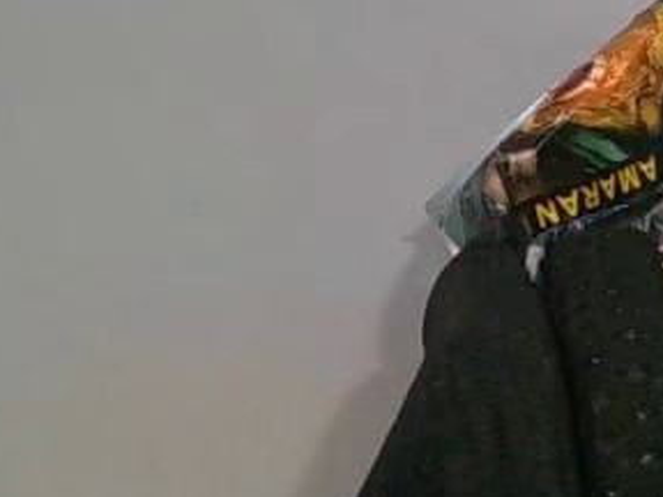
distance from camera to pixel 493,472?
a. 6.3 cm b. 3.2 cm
a. 6.3 cm

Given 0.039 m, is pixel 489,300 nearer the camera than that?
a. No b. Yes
a. No

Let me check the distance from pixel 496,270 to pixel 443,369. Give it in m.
0.019 m

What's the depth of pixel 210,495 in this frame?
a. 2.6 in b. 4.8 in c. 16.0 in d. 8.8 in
b. 4.8 in

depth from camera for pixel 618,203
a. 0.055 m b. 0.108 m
b. 0.108 m

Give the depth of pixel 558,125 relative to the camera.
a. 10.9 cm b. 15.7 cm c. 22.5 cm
a. 10.9 cm

